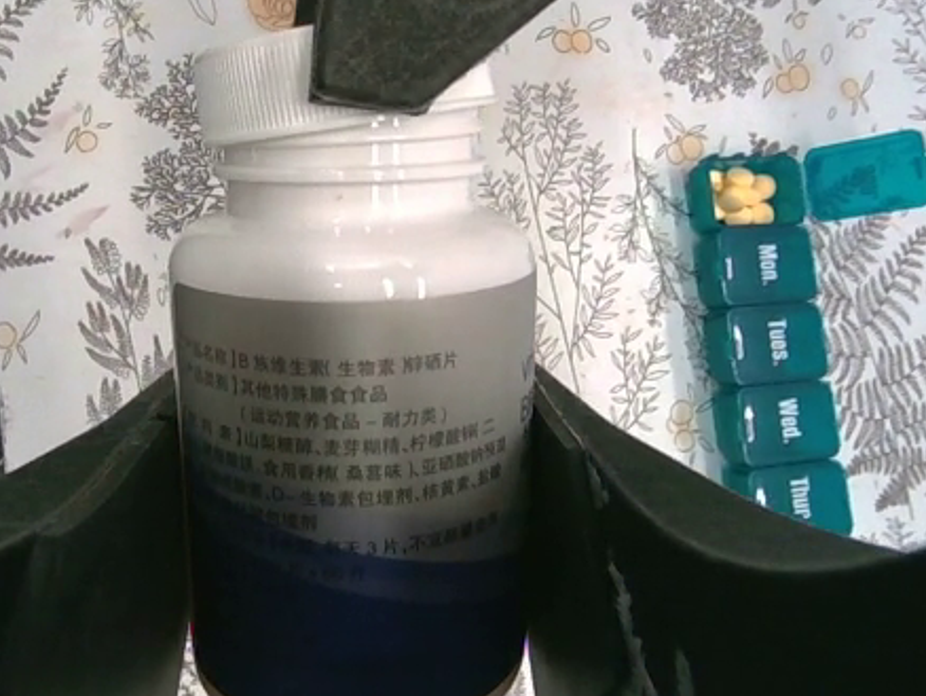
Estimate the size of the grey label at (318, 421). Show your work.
Physical size ≈ 4.4 cm
Opposite edges: (184, 424), (529, 418)
Apparent size = √((529 - 184)² + (424 - 418)²) = 345 px
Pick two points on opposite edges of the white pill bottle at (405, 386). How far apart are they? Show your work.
Physical size ≈ 4.5 cm
Opposite edges: (180, 401), (530, 379)
Apparent size = √((530 - 180)² + (401 - 379)²) = 351 px
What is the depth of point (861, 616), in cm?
4.6
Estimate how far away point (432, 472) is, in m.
0.098
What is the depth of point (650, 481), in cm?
9.0
